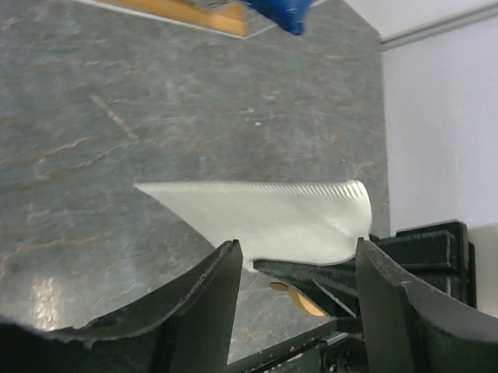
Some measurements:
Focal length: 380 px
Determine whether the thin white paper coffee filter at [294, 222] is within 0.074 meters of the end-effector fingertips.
yes
